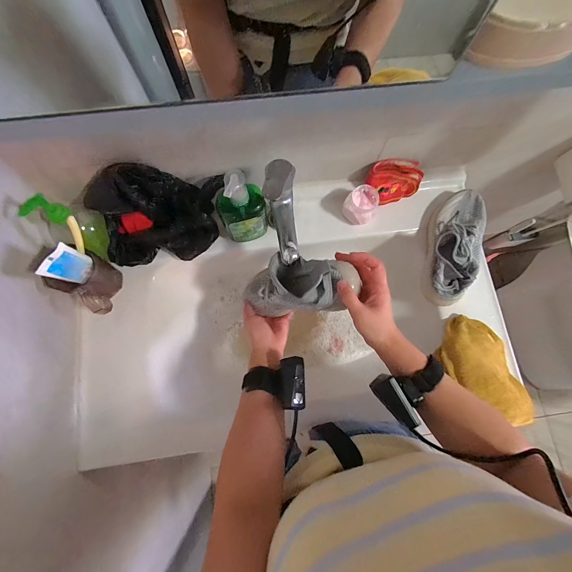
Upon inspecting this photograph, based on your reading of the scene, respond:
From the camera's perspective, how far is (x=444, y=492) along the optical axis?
218mm

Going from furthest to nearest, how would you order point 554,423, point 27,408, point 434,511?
1. point 554,423
2. point 27,408
3. point 434,511

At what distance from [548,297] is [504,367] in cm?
86.4

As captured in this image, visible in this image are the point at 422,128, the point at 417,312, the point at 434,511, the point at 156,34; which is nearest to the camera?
the point at 434,511

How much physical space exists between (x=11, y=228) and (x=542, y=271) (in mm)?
1498

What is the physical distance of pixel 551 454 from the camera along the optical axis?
1190 mm

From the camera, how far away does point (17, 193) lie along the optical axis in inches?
16.36

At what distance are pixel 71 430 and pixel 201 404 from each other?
0.688ft

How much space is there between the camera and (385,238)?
22.67 inches

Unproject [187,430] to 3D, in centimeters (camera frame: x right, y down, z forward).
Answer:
(-18.4, 27.0, 51.3)

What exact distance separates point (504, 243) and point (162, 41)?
4.412 ft

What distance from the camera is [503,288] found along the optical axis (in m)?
1.242

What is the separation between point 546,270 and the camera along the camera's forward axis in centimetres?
100.9

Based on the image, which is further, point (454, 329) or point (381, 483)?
point (454, 329)

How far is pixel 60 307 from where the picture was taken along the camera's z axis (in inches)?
18.86

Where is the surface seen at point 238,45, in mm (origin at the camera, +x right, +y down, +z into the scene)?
(-89, -449, 511)

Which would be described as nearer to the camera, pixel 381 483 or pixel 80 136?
pixel 381 483

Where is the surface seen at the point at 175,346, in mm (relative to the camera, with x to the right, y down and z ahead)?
(-222, 121, 551)

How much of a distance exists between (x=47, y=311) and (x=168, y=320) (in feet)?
0.606

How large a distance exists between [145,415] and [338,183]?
1.917ft

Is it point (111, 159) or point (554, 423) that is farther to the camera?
point (554, 423)

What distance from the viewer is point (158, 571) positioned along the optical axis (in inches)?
25.88

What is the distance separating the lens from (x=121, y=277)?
1.769 feet
